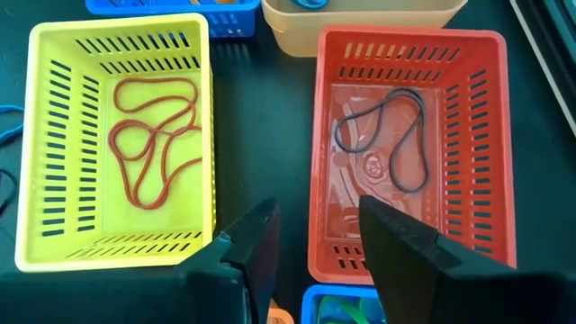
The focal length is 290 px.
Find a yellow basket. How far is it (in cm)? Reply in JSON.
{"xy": [85, 230], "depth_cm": 20.7}
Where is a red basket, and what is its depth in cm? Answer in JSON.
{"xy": [446, 62], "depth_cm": 20.0}
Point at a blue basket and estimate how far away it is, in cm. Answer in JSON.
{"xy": [230, 18], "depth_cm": 19.7}
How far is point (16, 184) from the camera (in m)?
0.23
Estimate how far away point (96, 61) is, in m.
0.21
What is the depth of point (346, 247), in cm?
20.9
